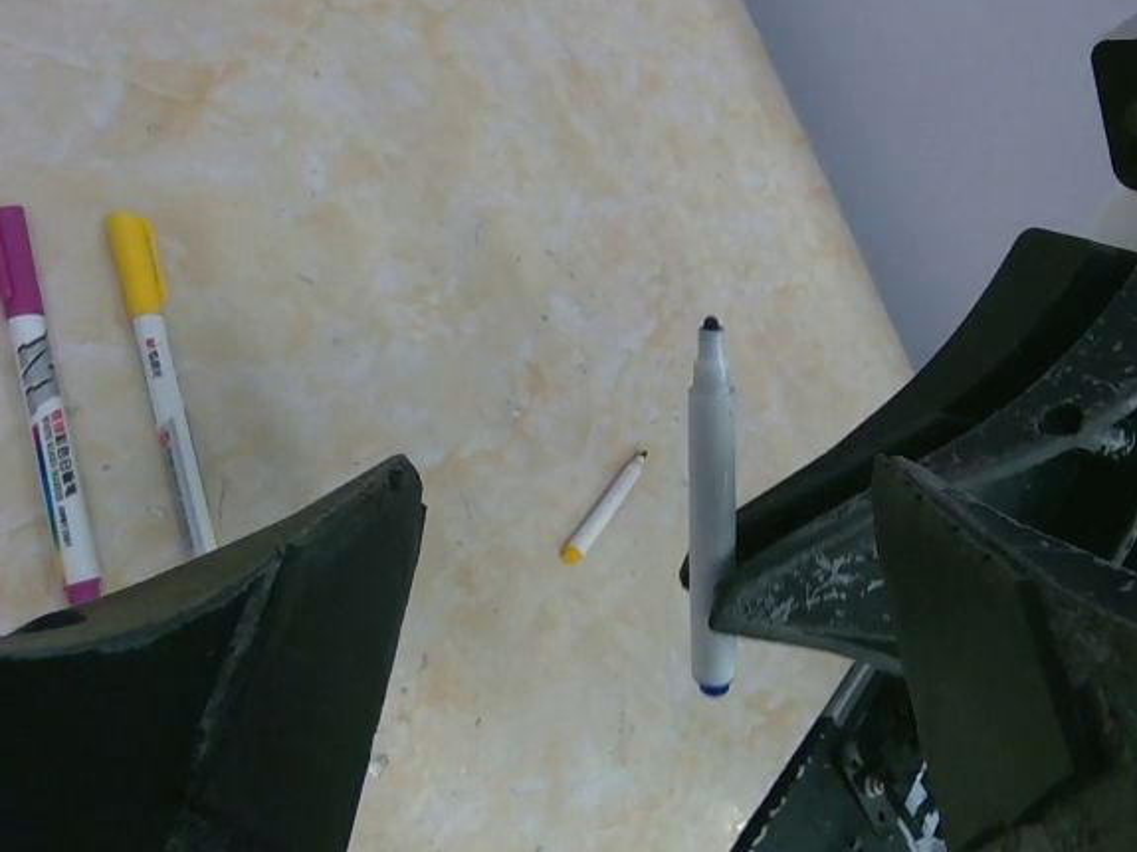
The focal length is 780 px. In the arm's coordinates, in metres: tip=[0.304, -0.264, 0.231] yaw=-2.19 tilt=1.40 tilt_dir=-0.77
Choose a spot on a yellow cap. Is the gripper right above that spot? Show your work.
Yellow cap: pixel (133, 246)
Spot straight below the gripper: (283, 621)
Offset right in the image ≈ -0.088 m
Offset up in the image ≈ 0.123 m
Image right, in the arm's axes = (cos(yaw), sin(yaw)) = (cos(-2.19), sin(-2.19)) = (-0.580, -0.814)
Image up, in the arm's axes = (-sin(yaw), cos(yaw)) = (0.814, -0.580)
Move = offset right × image right + offset up × image up = -0.088 × (-0.580, -0.814) + 0.123 × (0.814, -0.580) = (0.151, 0.000) m
New position = tip + move = (0.304, -0.264) + (0.151, 0.000) = (0.455, -0.264) m
Length of the move = √(0.151² + 0.000²) = 0.151 m
Lined up (within 0.02 m)? 0.151 ≥ 0.02, so no
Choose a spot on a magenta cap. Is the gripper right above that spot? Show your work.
Magenta cap: pixel (20, 286)
Spot straight below the gripper: (283, 621)
Offset right in the image ≈ -0.114 m
Offset up in the image ≈ 0.094 m
Image right, in the arm's axes = (cos(yaw), sin(yaw)) = (cos(-2.19), sin(-2.19)) = (-0.580, -0.814)
Image up, in the arm's axes = (-sin(yaw), cos(yaw)) = (0.814, -0.580)
Move = offset right × image right + offset up × image up = -0.114 × (-0.580, -0.814) + 0.094 × (0.814, -0.580) = (0.143, 0.038) m
New position = tip + move = (0.304, -0.264) + (0.143, 0.038) = (0.447, -0.226) m
Length of the move = √(0.143² + 0.038²) = 0.148 m
Lined up (within 0.02 m)? 0.148 ≥ 0.02, so no
